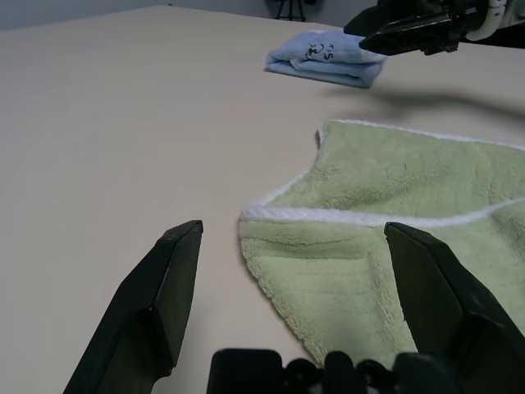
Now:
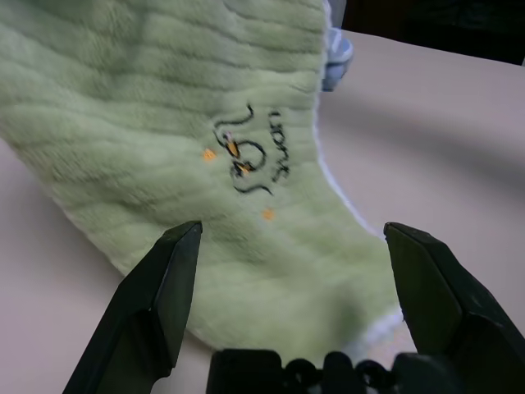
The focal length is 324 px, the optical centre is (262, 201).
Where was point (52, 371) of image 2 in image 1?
hidden
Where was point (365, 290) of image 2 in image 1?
hidden
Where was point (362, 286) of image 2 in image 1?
hidden
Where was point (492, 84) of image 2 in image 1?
out of view
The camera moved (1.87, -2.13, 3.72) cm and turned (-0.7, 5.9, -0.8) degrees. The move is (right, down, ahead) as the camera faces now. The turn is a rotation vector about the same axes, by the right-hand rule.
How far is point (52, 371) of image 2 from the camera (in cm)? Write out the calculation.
Match in image 1: hidden, so can't triangulate
Estimated depth ≈ 12.4 cm
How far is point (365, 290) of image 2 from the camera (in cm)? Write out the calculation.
Match in image 1: hidden, so can't triangulate
Estimated depth ≈ 17.4 cm
